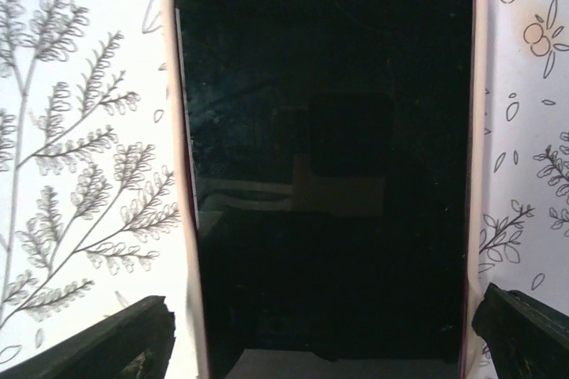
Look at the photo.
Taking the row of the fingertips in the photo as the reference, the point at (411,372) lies below it.
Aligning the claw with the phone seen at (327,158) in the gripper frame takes 0.1 in to the left and 1.5 in up.
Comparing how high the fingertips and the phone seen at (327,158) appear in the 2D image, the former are lower.
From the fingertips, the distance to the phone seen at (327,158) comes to 1.7 in.
